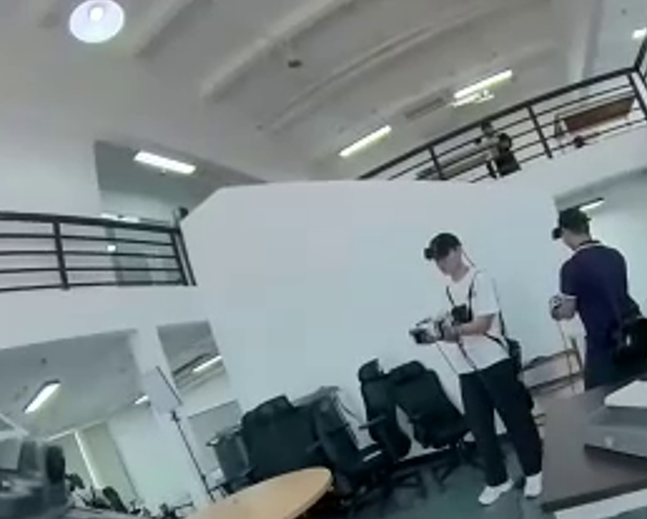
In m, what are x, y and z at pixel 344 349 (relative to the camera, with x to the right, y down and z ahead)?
(0.194, 0.911, 3.896)

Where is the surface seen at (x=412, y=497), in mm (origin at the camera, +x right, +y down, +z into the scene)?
(618, 1897, 2591)

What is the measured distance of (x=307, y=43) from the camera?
6.56m

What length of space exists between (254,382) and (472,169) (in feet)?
13.66

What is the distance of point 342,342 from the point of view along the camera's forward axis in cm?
392.0

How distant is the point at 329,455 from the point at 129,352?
288.5 cm

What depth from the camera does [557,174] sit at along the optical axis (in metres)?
4.29

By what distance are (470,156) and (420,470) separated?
430.4 cm

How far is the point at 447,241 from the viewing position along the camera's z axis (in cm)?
227.0

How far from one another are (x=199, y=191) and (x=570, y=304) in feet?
27.20

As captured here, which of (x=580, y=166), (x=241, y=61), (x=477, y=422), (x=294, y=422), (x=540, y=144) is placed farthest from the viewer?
(x=241, y=61)

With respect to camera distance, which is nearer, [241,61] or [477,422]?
[477,422]

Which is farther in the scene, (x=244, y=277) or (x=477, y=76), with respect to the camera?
(x=477, y=76)

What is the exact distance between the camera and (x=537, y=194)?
10.376 feet

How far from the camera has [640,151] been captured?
12.418 feet

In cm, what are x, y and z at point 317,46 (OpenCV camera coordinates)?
(-27.4, -360.6, 665.2)

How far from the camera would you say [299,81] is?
292.31 inches

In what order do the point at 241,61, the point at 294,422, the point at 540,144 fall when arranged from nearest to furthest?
the point at 294,422, the point at 540,144, the point at 241,61

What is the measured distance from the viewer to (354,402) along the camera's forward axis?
376.6 cm

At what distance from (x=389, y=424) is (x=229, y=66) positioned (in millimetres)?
6397

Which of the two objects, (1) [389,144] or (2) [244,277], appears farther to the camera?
(1) [389,144]

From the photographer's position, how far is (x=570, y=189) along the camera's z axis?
164.68 inches

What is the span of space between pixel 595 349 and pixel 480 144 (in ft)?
14.19
